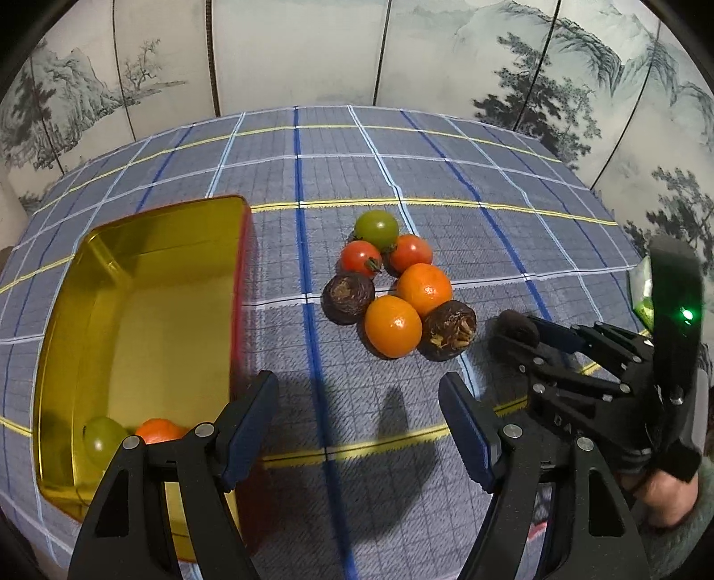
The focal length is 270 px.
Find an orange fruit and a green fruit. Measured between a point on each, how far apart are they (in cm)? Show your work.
Orange fruit: at (392, 325), depth ≈ 16.2 cm
Green fruit: at (375, 226), depth ≈ 20.5 cm
Gap across the image ≈ 7.2 cm
Depth gap = 20.5 - 16.2 = 4.3 cm
Total distance = sqrt(gap across the image^2 + depth gap^2) = sqrt(7.2^2 + 4.3^2) = 8.4 cm
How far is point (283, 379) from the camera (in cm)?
16.5
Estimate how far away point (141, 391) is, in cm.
14.2
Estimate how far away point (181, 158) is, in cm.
30.6
